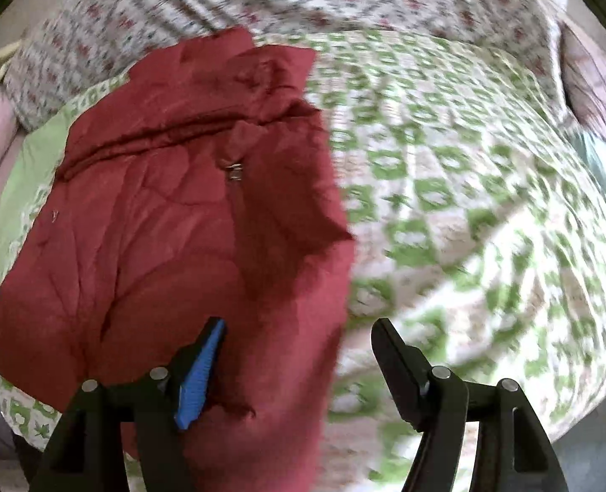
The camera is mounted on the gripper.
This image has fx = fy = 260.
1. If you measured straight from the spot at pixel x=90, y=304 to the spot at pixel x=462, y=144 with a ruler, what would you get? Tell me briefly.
Roughly 0.45 meters.
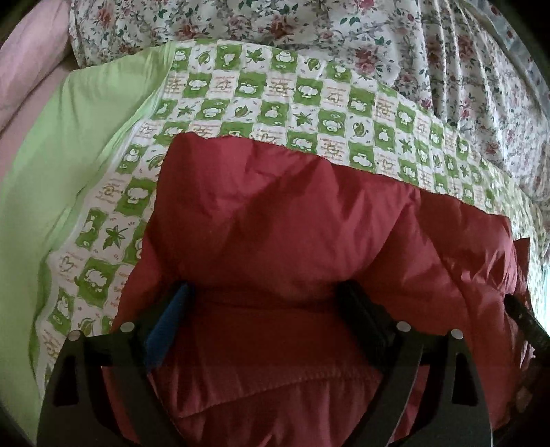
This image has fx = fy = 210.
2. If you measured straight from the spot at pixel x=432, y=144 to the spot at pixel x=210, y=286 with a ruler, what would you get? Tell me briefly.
Roughly 0.39 meters.
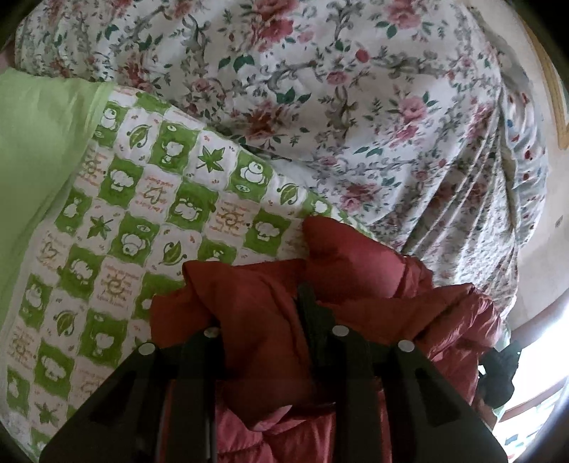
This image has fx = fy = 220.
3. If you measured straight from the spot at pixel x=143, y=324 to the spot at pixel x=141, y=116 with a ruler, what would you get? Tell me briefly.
Roughly 0.19 meters.
